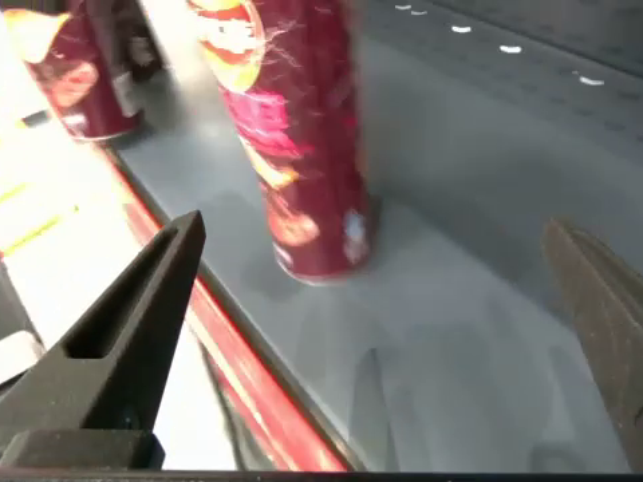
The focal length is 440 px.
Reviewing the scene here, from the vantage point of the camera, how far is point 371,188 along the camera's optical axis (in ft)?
1.110

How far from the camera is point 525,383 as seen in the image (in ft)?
0.757

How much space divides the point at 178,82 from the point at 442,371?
39.9 centimetres

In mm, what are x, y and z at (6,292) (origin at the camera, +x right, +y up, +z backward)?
(-340, -56, -488)

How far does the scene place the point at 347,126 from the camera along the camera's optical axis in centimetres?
20.9

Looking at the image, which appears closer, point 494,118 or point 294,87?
point 294,87

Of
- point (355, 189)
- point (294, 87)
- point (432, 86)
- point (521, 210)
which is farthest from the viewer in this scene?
point (432, 86)

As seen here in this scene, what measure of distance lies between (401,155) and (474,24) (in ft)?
0.704

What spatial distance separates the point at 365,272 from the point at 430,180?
0.325 feet

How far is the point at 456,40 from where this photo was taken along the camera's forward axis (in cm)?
45.5

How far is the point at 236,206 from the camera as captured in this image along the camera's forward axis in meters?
0.342

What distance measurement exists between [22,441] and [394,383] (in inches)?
7.94

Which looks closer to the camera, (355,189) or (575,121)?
(355,189)

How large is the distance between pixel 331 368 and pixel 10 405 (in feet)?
0.635

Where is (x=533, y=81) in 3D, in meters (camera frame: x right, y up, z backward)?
(0.195, 0.147, -0.389)

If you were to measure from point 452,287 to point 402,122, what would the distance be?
17.3cm

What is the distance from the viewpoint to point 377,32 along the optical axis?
487mm

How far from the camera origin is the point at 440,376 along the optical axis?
239 millimetres

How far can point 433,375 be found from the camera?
24.0 centimetres

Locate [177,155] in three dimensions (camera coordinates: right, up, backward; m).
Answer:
(-0.126, 0.075, -0.391)

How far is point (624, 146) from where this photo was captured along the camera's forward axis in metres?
0.324

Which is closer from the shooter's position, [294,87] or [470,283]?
[294,87]

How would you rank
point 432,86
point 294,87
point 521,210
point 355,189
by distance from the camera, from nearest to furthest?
point 294,87
point 355,189
point 521,210
point 432,86
